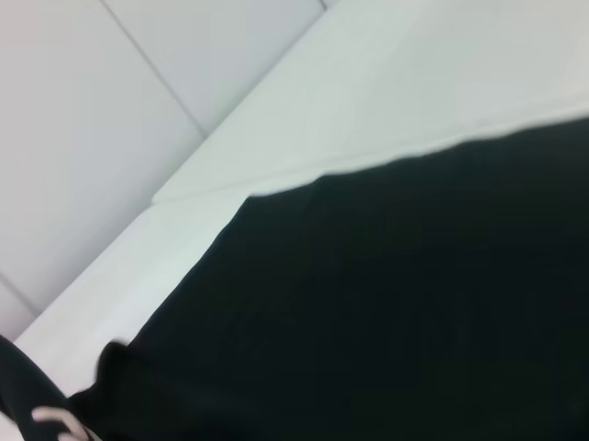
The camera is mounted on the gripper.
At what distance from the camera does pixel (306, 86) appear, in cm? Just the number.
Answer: 96.7
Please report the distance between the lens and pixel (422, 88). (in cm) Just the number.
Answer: 69.5
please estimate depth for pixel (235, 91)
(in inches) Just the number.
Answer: 46.0
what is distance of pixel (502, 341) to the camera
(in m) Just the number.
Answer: 0.360
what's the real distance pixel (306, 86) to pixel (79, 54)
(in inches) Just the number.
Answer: 13.6
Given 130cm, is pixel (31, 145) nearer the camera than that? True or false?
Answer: true
